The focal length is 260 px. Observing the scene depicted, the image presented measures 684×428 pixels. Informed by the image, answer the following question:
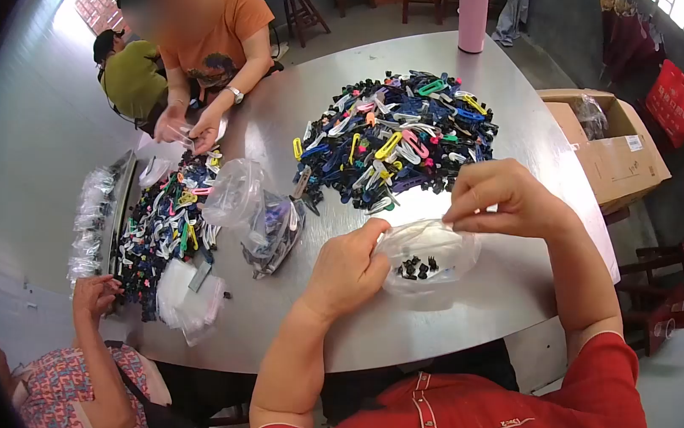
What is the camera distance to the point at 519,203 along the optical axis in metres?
0.189

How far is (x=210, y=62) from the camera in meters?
0.615

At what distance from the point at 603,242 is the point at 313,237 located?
517 millimetres

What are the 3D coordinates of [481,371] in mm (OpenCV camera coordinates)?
(297, 348, 433)

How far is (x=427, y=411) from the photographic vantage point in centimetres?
25.1

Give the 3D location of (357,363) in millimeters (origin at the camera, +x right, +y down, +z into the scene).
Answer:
(21, 246, 380)

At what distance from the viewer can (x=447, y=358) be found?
0.466 meters

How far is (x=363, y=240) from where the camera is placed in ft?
0.929

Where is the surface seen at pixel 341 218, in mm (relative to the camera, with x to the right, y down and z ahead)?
(-1, 8, 417)

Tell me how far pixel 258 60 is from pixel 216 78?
21.6 centimetres

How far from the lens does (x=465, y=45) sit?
1.526 ft

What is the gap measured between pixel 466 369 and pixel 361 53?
2.565ft

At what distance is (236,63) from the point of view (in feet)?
2.051

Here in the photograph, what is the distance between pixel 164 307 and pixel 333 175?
0.440 m

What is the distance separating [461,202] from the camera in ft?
0.711

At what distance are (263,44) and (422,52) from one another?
0.423 meters

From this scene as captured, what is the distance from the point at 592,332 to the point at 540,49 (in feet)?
7.152

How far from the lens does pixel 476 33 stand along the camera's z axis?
43.4 cm
